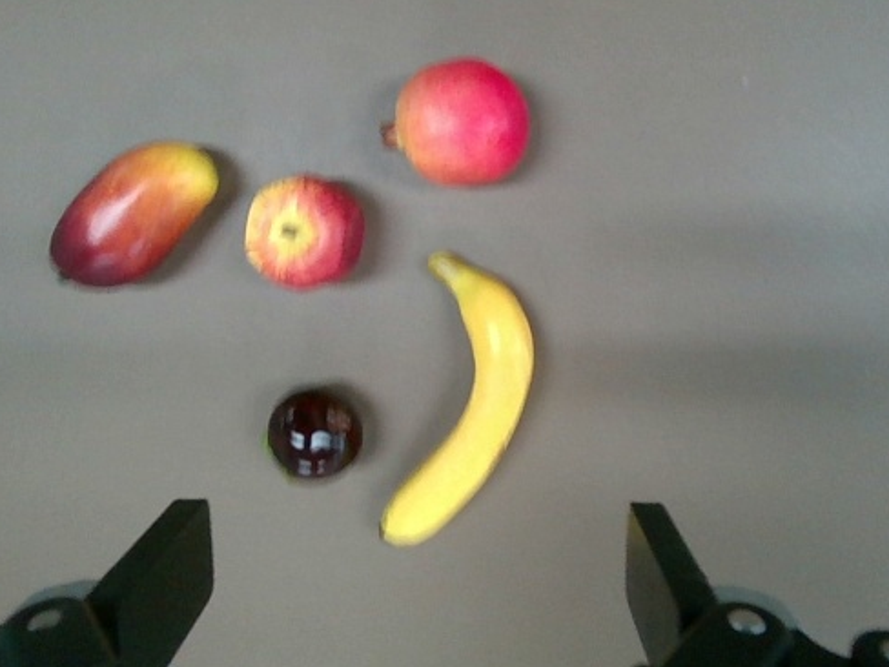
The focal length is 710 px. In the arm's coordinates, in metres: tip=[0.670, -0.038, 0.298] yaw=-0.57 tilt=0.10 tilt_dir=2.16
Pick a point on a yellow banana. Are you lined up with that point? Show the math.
Yellow banana: pixel (472, 405)
Where the gripper would land: (488, 353)
Error right in the image ≈ -0.011 m
Error up in the image ≈ -0.033 m
Image right, in the arm's axes = (cos(yaw), sin(yaw)) = (cos(-0.57), sin(-0.57)) = (0.842, -0.540)
Image up, in the arm's axes = (-sin(yaw), cos(yaw)) = (0.540, 0.842)
Move = error right · image right + error up · image up = -0.011 · (0.842, -0.540) + (-0.033) · (0.540, 0.842) = (-0.027, -0.022) m
Goal = tip + move = (0.670, -0.038) + (-0.027, -0.022) = (0.643, -0.060) m
Length of the move = √((-0.027)² + (-0.022)²) = 0.035 m
Lined up (within 0.02 m)? 0.035 ≥ 0.02, so no
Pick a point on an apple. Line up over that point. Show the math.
Apple: pixel (305, 228)
Where the gripper would land: (488, 353)
Error right in the image ≈ -0.103 m
Error up in the image ≈ 0.079 m
Image right, in the arm's axes = (cos(yaw), sin(yaw)) = (cos(-0.57), sin(-0.57)) = (0.842, -0.540)
Image up, in the arm's axes = (-sin(yaw), cos(yaw)) = (0.540, 0.842)
Move = error right · image right + error up · image up = -0.103 · (0.842, -0.540) + 0.079 · (0.540, 0.842) = (-0.044, 0.122) m
Goal = tip + move = (0.670, -0.038) + (-0.044, 0.122) = (0.626, 0.084) m
Length of the move = √((-0.044)² + 0.122²) = 0.130 m
Lined up before the move (within 0.02 m)? 0.130 ≥ 0.02, so no
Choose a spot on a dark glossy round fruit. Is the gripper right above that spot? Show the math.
Dark glossy round fruit: pixel (316, 434)
Where the gripper would land: (488, 353)
Error right in the image ≈ -0.107 m
Error up in the image ≈ -0.047 m
Image right, in the arm's axes = (cos(yaw), sin(yaw)) = (cos(-0.57), sin(-0.57)) = (0.842, -0.540)
Image up, in the arm's axes = (-sin(yaw), cos(yaw)) = (0.540, 0.842)
Move = error right · image right + error up · image up = -0.107 · (0.842, -0.540) + (-0.047) · (0.540, 0.842) = (-0.115, 0.018) m
Goal = tip + move = (0.670, -0.038) + (-0.115, 0.018) = (0.555, -0.020) m
Length of the move = √((-0.115)² + 0.018²) = 0.116 m
Lined up (within 0.02 m)? 0.116 ≥ 0.02, so no
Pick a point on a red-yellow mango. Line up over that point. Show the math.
Red-yellow mango: pixel (132, 210)
Where the gripper would land: (488, 353)
Error right in the image ≈ -0.213 m
Error up in the image ≈ 0.094 m
Image right, in the arm's axes = (cos(yaw), sin(yaw)) = (cos(-0.57), sin(-0.57)) = (0.842, -0.540)
Image up, in the arm's axes = (-sin(yaw), cos(yaw)) = (0.540, 0.842)
Move = error right · image right + error up · image up = -0.213 · (0.842, -0.540) + 0.094 · (0.540, 0.842) = (-0.129, 0.194) m
Goal = tip + move = (0.670, -0.038) + (-0.129, 0.194) = (0.541, 0.156) m
Length of the move = √((-0.129)² + 0.194²) = 0.233 m
Lined up before the move (within 0.02 m)? 0.233 ≥ 0.02, so no
